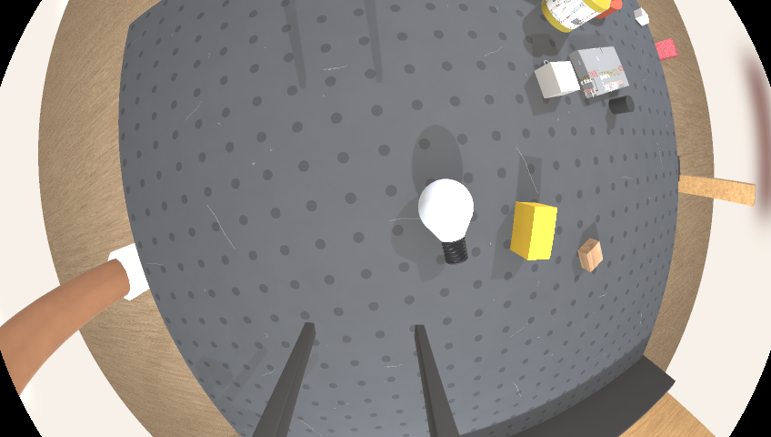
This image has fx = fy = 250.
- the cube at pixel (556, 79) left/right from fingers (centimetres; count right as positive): +22.0
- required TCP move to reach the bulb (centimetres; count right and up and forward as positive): (+7.2, +5.0, +9.1)
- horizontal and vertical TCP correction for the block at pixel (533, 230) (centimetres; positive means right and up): (+17.9, +2.9)
